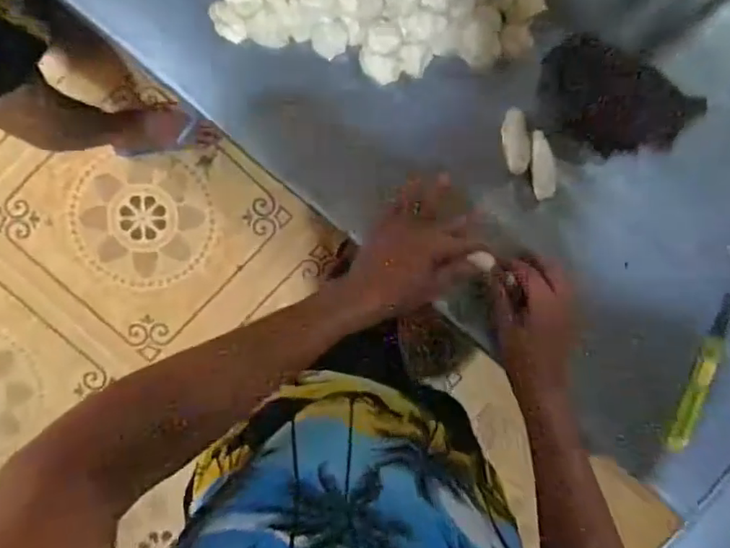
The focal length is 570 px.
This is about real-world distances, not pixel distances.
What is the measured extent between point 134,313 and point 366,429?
1.064 m

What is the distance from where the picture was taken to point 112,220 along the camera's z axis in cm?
142.1

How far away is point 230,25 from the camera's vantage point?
57.8 centimetres

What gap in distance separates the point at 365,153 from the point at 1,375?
1.172 metres

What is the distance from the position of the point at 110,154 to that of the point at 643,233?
121.7cm

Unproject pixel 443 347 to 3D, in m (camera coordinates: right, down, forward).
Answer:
(0.096, 0.087, 0.669)

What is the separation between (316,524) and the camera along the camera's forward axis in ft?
1.168

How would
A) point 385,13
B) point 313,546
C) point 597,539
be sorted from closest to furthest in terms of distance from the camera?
point 313,546, point 597,539, point 385,13

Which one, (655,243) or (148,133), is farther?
(148,133)

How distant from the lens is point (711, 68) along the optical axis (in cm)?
77.7

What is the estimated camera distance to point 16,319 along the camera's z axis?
145.4cm

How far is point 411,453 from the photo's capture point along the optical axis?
50.2 cm

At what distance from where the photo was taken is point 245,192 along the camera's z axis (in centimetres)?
137.9

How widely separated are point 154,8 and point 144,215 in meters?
0.733

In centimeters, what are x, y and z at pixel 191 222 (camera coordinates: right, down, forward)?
(-40.5, -12.5, 141.9)

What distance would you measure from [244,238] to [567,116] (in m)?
0.950

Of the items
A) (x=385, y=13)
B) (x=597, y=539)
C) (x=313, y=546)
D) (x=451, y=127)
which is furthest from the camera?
(x=451, y=127)

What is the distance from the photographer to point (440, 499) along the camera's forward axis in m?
0.443

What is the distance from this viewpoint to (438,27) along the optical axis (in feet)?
1.878

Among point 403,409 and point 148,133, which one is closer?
point 403,409

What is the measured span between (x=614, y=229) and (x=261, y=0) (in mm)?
443

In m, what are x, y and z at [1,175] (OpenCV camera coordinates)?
(-0.829, -0.230, 1.426)
